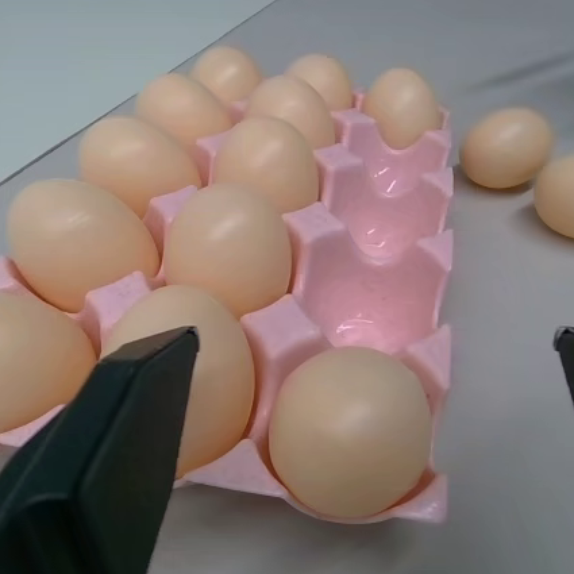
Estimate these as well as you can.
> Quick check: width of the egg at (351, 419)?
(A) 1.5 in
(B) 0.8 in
A
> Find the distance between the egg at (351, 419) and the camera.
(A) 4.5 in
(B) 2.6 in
A
